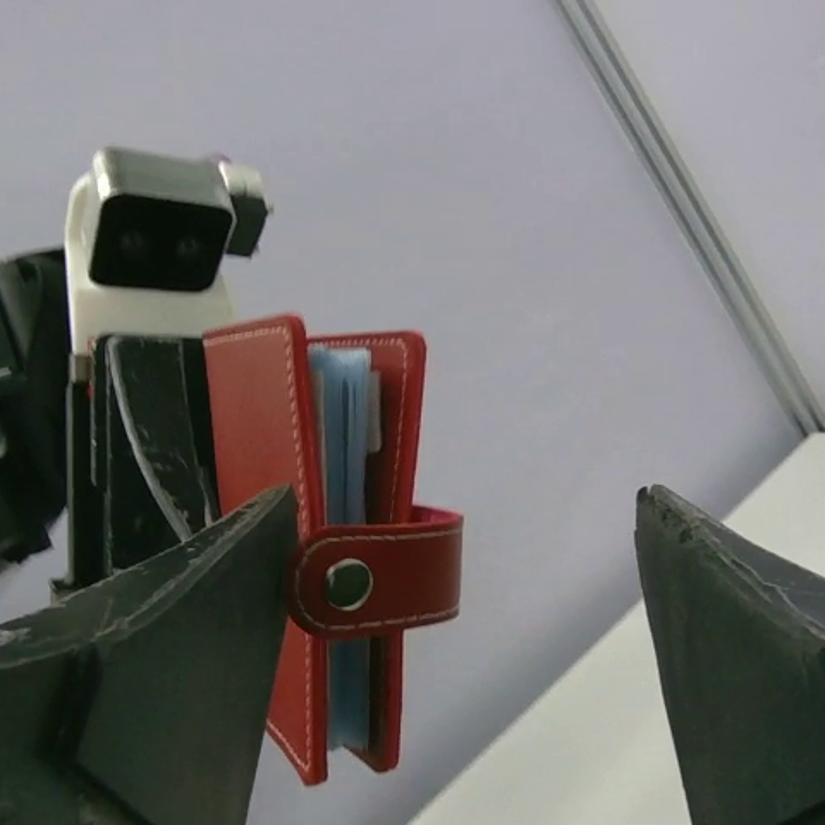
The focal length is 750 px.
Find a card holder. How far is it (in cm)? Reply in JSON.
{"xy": [392, 554], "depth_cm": 14.8}
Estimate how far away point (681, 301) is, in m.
0.90
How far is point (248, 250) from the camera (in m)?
0.27
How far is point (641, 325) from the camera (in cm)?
87.6
